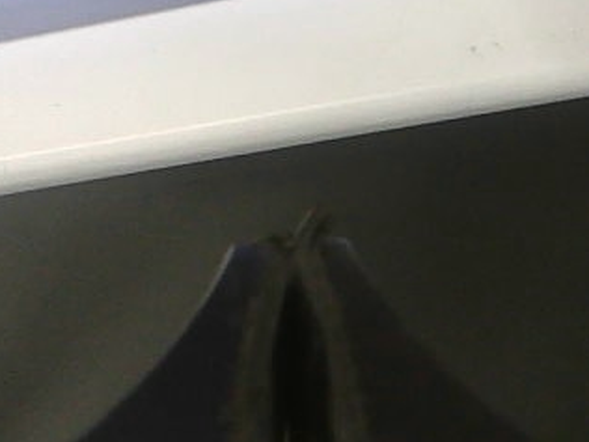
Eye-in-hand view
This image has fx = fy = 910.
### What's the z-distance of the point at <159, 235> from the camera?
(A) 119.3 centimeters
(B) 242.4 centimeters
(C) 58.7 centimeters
(A) 119.3 centimeters

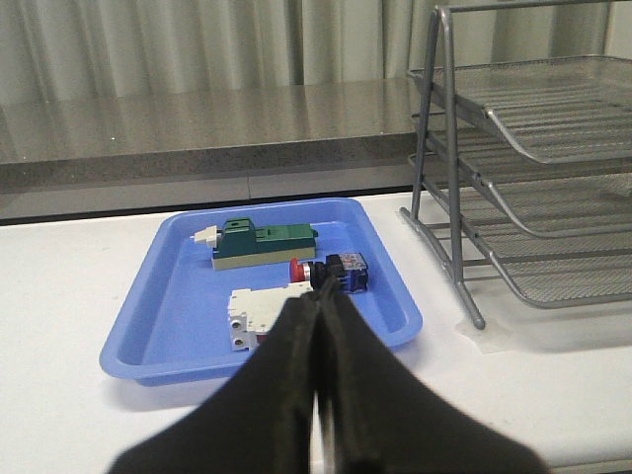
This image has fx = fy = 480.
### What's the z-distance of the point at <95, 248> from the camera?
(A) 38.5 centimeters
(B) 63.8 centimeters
(B) 63.8 centimeters

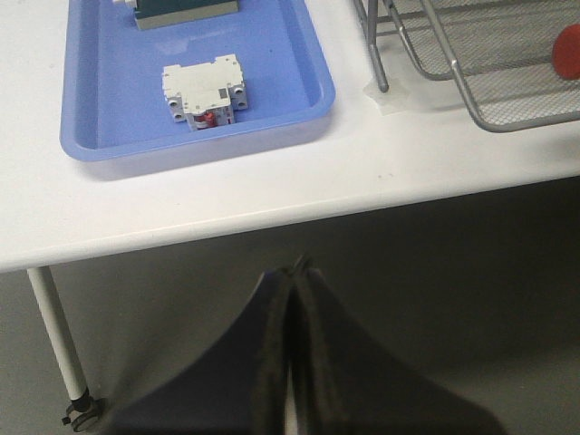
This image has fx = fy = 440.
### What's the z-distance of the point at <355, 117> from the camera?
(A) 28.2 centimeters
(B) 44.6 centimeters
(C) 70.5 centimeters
(B) 44.6 centimeters

